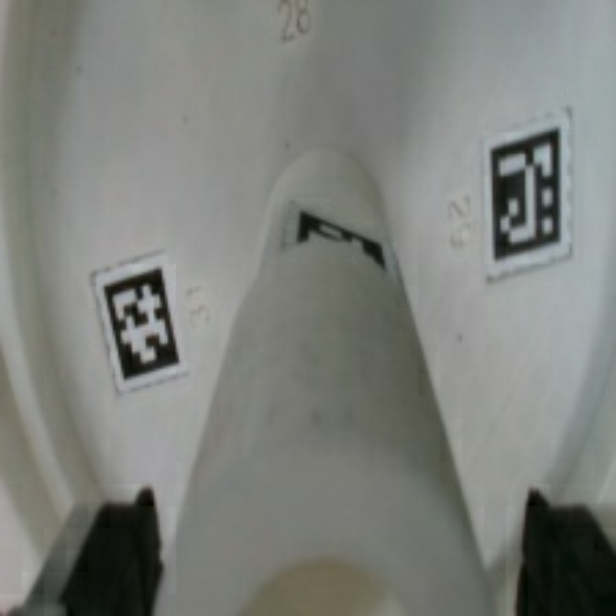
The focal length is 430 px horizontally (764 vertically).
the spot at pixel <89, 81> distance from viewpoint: 13 centimetres.
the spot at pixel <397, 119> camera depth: 13 centimetres.
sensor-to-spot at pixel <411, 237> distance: 14 centimetres.
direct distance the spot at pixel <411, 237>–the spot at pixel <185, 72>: 7 centimetres.
